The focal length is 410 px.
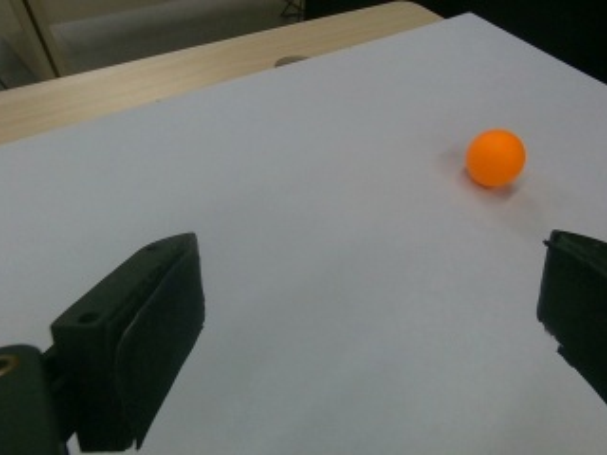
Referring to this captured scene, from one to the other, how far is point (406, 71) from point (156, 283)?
14.69 inches

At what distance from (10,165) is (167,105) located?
0.368 ft

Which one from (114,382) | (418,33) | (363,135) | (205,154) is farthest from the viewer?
(418,33)

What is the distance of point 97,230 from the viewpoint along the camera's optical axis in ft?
0.806

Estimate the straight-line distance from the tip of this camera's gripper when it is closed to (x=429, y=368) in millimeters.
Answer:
121

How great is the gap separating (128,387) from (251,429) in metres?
0.130

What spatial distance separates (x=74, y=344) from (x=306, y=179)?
0.755ft

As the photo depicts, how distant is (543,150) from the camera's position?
0.327 meters

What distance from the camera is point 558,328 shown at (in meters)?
0.077

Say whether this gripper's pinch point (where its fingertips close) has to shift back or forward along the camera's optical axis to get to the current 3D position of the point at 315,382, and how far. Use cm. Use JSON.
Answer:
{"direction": "forward", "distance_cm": 8.4}

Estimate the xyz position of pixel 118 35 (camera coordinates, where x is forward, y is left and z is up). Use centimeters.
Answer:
(165.7, 72.3, 75.7)

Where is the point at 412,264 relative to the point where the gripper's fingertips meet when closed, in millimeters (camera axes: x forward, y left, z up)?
(132, -49, -15)

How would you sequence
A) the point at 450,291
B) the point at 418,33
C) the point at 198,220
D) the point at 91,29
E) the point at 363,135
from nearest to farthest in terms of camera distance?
the point at 450,291
the point at 198,220
the point at 363,135
the point at 418,33
the point at 91,29

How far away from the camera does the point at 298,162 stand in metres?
0.296

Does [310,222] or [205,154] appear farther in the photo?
[205,154]

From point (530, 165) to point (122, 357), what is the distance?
0.331 metres

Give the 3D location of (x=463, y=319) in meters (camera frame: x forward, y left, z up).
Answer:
(0.223, -0.089, -0.051)

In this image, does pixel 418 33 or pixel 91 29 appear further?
pixel 91 29

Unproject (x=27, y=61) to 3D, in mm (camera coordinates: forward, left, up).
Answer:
(1365, 878, 530)

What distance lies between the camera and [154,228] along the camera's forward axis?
249 millimetres

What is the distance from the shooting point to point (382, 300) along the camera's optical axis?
0.228 meters

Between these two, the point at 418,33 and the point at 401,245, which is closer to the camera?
the point at 401,245

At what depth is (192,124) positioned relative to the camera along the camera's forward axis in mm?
313

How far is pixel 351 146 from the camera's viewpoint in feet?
1.019

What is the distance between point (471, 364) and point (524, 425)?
3.5 cm

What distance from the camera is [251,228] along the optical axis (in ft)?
0.834

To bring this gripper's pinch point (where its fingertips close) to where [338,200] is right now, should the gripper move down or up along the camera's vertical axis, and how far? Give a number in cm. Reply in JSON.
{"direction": "up", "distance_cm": 2.6}
